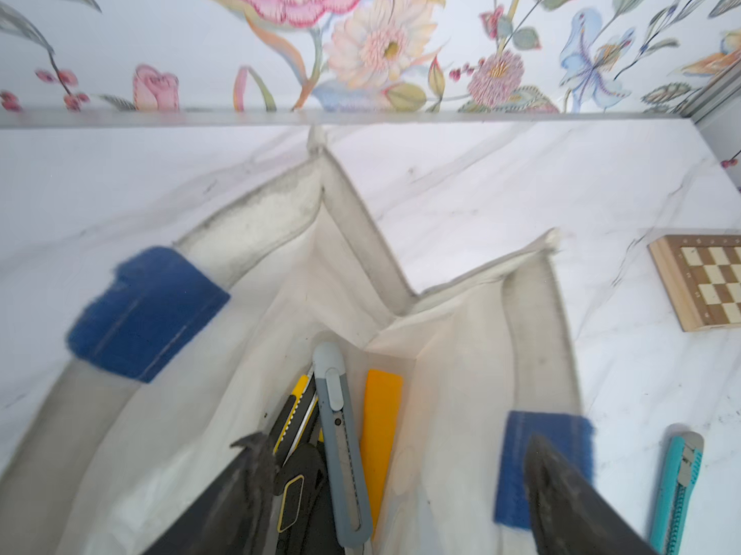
- The pouch at column 541, row 307: left or right of the hand?
= right
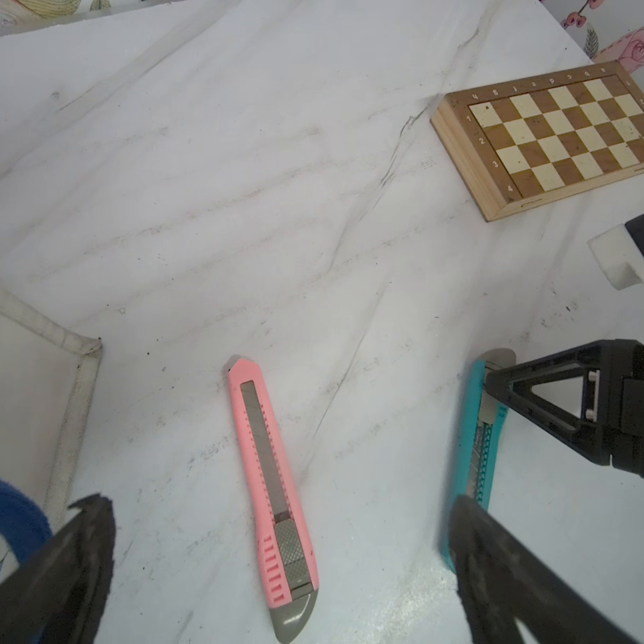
- The pink knife at column 259, row 446: left or right of the hand?
= left
